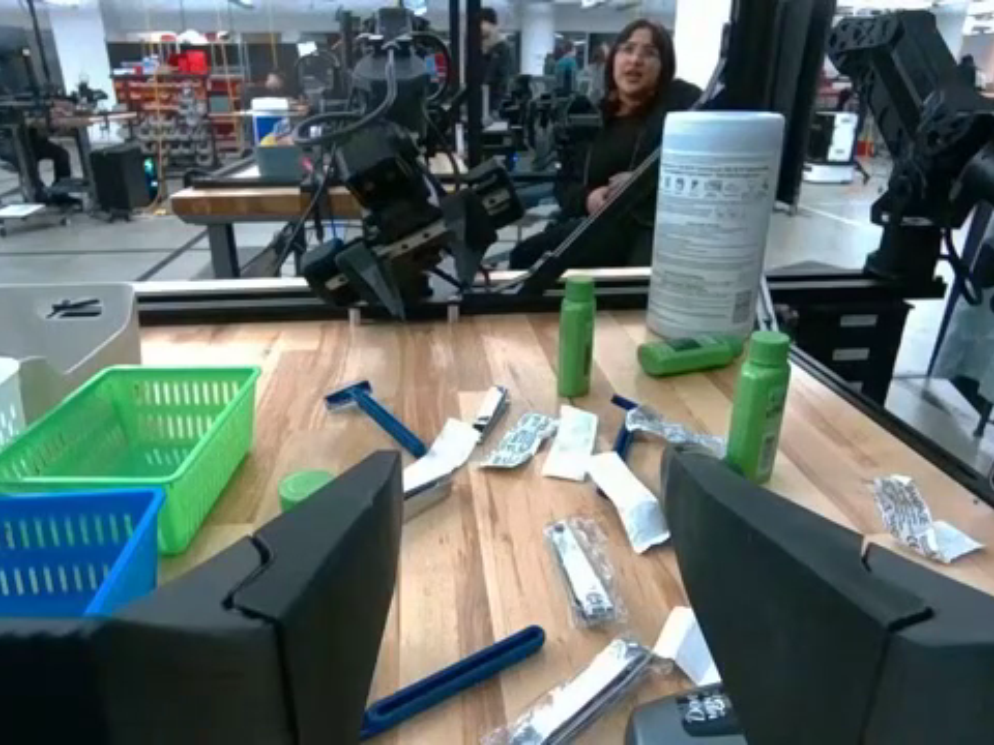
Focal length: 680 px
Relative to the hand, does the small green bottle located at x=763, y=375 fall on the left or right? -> right
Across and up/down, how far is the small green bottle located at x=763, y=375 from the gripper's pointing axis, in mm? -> 157 to the right, then 79 down
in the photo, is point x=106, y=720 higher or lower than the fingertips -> lower
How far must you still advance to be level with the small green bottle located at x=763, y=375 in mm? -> 281
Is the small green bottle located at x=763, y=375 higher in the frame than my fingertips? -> yes
